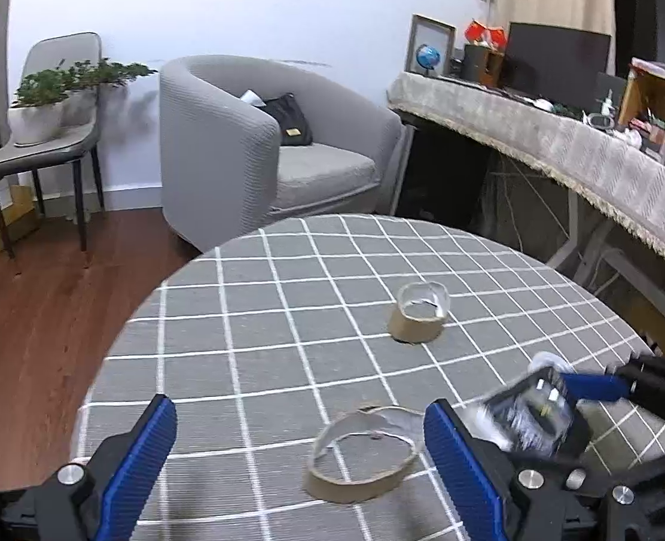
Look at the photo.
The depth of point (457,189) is 1656 mm.
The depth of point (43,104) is 813 mm.
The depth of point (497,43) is 1417 mm.
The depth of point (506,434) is 140 mm.
